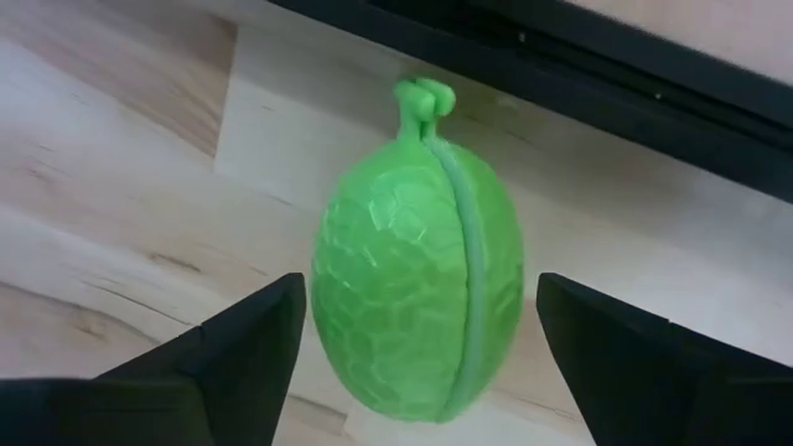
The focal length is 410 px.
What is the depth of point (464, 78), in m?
0.10
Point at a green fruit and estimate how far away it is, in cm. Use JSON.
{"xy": [420, 297], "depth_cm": 8.6}
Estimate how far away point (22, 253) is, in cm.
15.2
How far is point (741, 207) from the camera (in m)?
0.10
